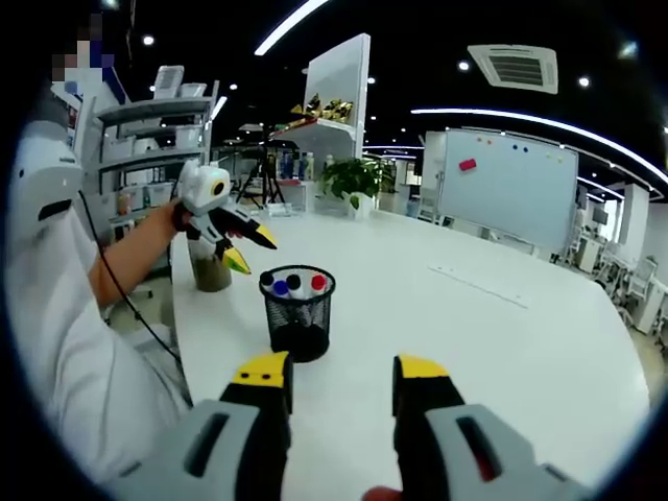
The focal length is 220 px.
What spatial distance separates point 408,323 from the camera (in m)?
0.331

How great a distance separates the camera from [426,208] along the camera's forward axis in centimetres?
350.2

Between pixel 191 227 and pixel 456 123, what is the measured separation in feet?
17.696

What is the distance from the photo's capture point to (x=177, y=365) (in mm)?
253

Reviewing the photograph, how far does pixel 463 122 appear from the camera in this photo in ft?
12.246

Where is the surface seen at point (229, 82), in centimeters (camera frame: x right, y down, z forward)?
(-210.3, -304.7, 269.9)

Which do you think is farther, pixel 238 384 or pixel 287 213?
pixel 287 213

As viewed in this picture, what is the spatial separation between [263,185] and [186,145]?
1.343m

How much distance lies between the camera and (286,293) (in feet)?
0.676

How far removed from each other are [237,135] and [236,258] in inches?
237.90

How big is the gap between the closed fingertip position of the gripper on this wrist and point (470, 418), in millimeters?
89

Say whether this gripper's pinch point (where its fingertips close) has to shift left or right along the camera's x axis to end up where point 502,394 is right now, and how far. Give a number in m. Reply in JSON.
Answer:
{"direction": "right", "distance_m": 0.187}

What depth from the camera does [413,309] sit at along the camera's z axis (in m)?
0.368

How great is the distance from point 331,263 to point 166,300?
1.825 meters

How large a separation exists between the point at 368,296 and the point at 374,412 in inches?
9.35

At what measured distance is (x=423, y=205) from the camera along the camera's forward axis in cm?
357.5

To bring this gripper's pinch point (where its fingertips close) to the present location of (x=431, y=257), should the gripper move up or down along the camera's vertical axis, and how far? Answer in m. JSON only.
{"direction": "up", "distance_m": 0.034}

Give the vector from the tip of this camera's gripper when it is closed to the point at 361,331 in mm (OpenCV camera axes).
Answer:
(14, 64, 180)

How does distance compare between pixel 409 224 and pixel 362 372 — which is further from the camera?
pixel 409 224

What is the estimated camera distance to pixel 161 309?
1.295 metres

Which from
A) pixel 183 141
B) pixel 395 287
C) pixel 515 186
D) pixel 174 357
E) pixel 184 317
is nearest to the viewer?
pixel 174 357

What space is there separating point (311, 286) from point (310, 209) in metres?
1.053

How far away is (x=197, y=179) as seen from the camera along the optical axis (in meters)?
0.261

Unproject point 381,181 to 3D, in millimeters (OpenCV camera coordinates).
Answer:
(185, -346, 1051)

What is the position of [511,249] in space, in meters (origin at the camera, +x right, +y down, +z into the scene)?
(0.776, -0.001, 0.803)

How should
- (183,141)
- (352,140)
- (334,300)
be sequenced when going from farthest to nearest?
1. (183,141)
2. (352,140)
3. (334,300)
